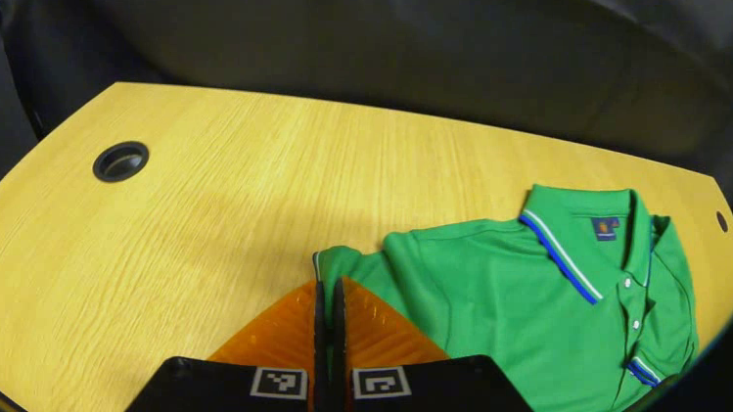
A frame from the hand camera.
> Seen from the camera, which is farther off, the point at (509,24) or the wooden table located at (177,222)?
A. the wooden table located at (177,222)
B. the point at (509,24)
B
